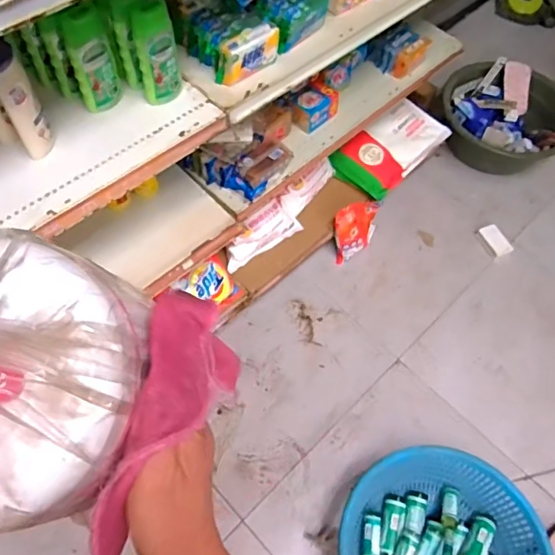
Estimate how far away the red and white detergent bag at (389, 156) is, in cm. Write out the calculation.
Edges: (350, 183), (425, 112)
Real span ~ 33.1 cm
Span in the image = sqrt((425 - 350)**2 + (183 - 112)**2) = 103 px
Focal length ~ 510 px
Distance = focal length * real span / span in the image = 510 * 33.1 / 103 = 163.9 cm
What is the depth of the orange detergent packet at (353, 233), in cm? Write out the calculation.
Edges: (356, 201), (343, 263)
Real span ~ 19.5 cm
Span in the image = sqrt((356 - 343)**2 + (263 - 201)**2) = 63 px
Distance = focal length * real span / span in the image = 510 * 19.5 / 63 = 157.9 cm
